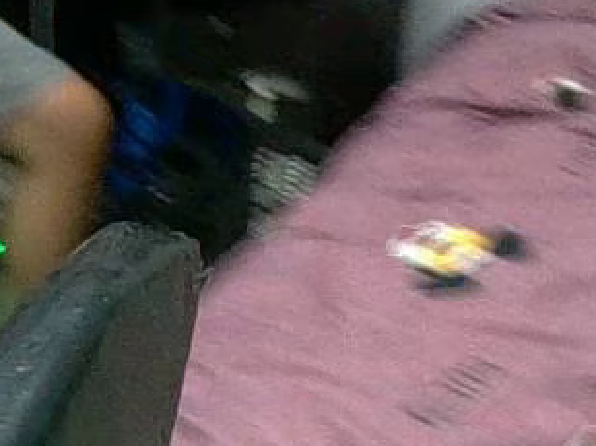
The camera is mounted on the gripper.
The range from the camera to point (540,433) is 55.7 centimeters.
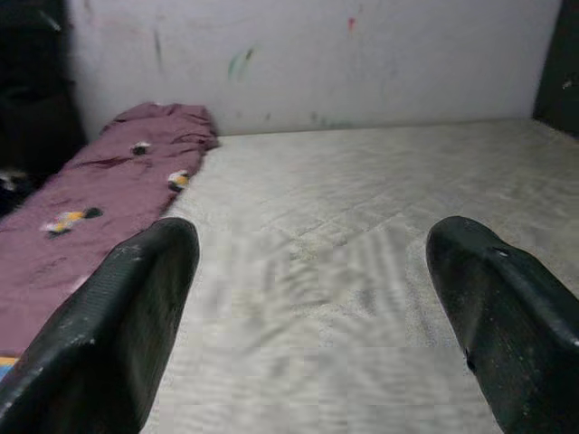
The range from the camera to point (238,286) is 67.3 centimeters.
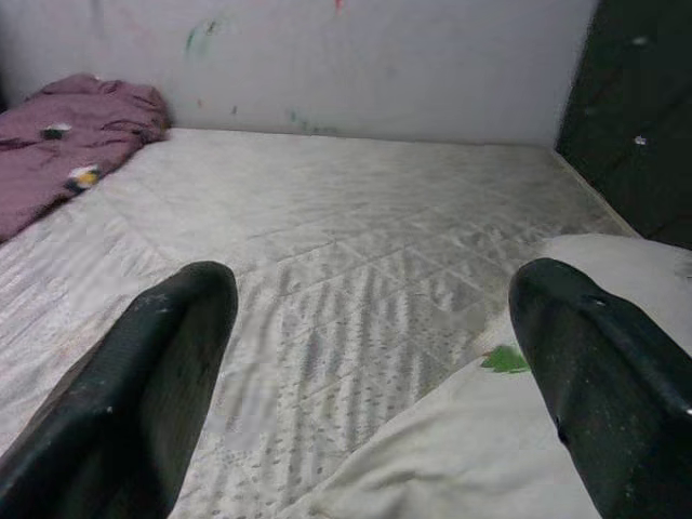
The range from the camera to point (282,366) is 58.6 centimeters.
